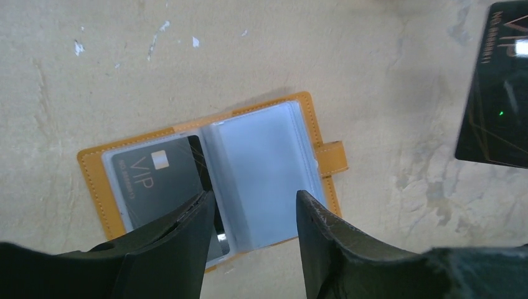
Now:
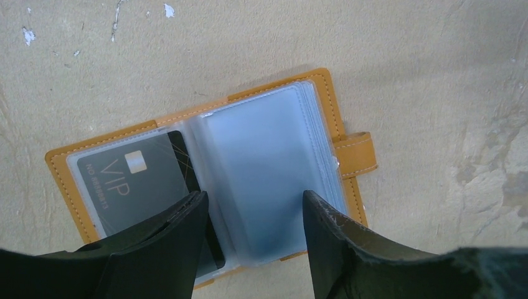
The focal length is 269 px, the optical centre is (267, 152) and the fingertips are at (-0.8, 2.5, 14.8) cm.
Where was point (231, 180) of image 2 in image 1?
[237, 179]
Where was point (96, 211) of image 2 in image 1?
[124, 200]
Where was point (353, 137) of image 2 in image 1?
[329, 144]
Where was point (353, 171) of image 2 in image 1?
[329, 171]
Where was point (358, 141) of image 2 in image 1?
[332, 147]
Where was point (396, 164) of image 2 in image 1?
[355, 172]
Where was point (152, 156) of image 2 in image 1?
[174, 155]
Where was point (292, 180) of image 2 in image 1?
[286, 179]
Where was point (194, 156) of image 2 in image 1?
[206, 157]
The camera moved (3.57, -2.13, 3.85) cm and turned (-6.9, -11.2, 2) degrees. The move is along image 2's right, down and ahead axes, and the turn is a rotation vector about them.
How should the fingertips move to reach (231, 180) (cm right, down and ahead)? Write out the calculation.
In image 1: (237, 179)
Lens distortion: small
Corrected for the turn = (237, 179) rotated by (6.9, 11.2, -2) degrees = (290, 146)
Disparity in x = 290 − 231 = 59 px
Pixels from centre = 290 − 267 = 23 px
Depth = (focal length × move right − pixels from centre × move ahead) / disparity = (269 × 3.57 − 23 × 3.85) / 59 = (960.33 − 88.55) / 59 = 871.78 / 59 = 14.8 cm
Right of the camera = (x − centre x) × depth / focal length = (231 − 267) × 14.8 / 269 = -2.0 cm
Down from the camera = (y − centre y) × depth / focal length = (180 − 152) × 14.8 / 269 = 1.5 cm
From the fingertips = (right, down, depth) − fingertips = (-2.0, 1.5, 14.8) − (-0.8, 2.5, 14.8) = (-1.2, -1.0, 0.0) cm
Is that point where the fingertips would close? maybe
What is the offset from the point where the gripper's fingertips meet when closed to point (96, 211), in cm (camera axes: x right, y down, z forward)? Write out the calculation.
In image 1: (124, 200)
Lens distortion: small
Corrected for the turn = (124, 200) rotated by (6.9, 11.2, -2) degrees = (188, 168)
Disparity in x = 188 − 96 = 92 px
Pixels from centre = 188 − 267 = -79 px
Depth = (focal length × move right − pixels from centre × move ahead) / disparity = (269 × 3.57 − (-79) × 3.85) / 92 = (960.33 − (-304.15)) / 92 = 1264.48 / 92 = 13.7 cm
Right of the camera = (x − centre x) × depth / focal length = (96 − 267) × 13.7 / 269 = -8.7 cm
Down from the camera = (y − centre y) × depth / focal length = (211 − 152) × 13.7 / 269 = 3.0 cm
From the fingertips = (right, down, depth) − fingertips = (-8.7, 3.0, 13.7) − (-0.8, 2.5, 14.8) = (-7.9, 0.5, -1.1) cm
Is that point where the fingertips would close? no
